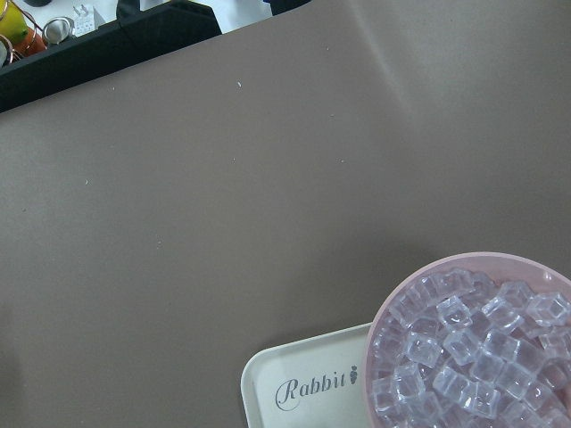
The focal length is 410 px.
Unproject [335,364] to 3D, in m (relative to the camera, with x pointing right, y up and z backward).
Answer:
(0.049, -0.149, -0.418)

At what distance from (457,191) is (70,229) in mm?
440

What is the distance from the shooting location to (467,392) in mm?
342

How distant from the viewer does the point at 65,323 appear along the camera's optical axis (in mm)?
461

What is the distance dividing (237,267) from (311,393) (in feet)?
0.492

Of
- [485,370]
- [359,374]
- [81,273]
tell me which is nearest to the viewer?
[485,370]

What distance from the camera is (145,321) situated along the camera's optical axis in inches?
17.78

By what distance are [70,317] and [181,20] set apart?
37.1 centimetres

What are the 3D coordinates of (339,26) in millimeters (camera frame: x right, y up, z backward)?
(65, 232, -505)

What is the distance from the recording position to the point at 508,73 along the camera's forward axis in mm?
468

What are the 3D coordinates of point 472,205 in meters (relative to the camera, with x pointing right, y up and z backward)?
(0.198, 0.012, -0.441)

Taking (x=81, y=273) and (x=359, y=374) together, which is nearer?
(x=359, y=374)

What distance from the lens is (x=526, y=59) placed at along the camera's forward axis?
469 mm

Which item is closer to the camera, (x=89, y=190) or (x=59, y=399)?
(x=59, y=399)

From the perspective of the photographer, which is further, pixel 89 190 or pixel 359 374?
pixel 89 190

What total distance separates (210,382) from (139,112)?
326mm

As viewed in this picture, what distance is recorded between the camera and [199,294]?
0.452 meters

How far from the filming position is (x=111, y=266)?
470 mm

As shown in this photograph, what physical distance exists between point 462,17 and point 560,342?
37.1 cm

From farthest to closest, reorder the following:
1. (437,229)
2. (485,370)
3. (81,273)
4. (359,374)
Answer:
(81,273), (437,229), (359,374), (485,370)

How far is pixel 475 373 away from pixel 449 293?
6.8cm

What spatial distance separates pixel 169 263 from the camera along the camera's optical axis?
1.520 ft

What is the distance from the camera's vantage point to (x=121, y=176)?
493 millimetres
